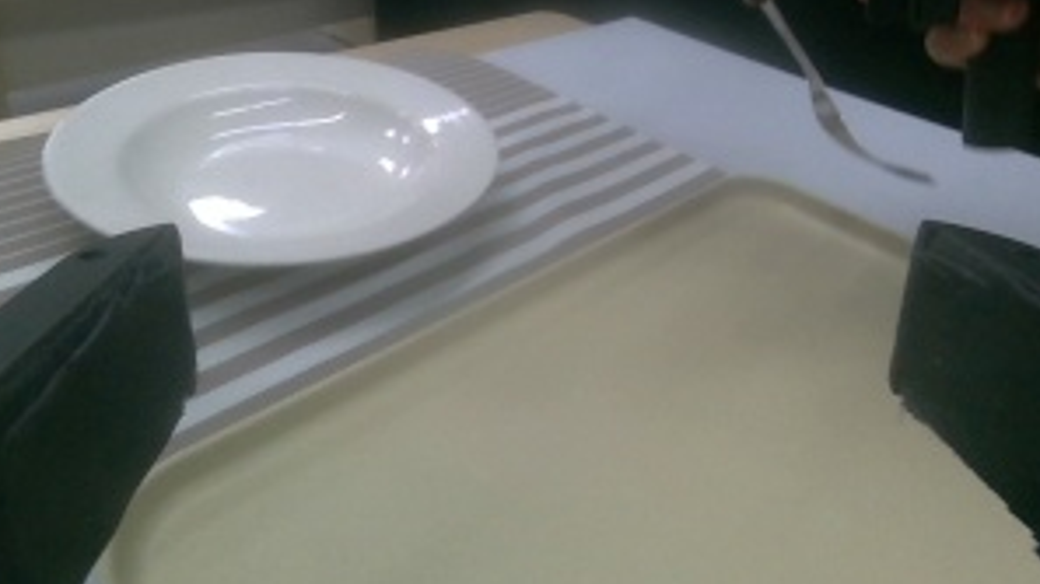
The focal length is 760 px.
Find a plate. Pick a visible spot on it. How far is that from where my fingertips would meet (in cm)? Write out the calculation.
Where the fingertips would meet: at (527, 257), depth ≈ 11.4 cm
Plate: at (271, 145), depth ≈ 42.2 cm
Ahead = object depth - fingertip depth = 42.2 - 11.4 = 30.8 cm
Right of the fingertips ≈ -11.6 cm
Down from the fingertips ≈ -4.2 cm
Total distance = sqrt(ahead^2 + right^2 + down^2) = sqrt(30.8^2 + (-11.6)^2 + (-4.2)^2) = 33.2 cm
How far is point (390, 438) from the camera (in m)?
0.260
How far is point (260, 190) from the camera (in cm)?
38.4
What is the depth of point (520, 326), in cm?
31.7
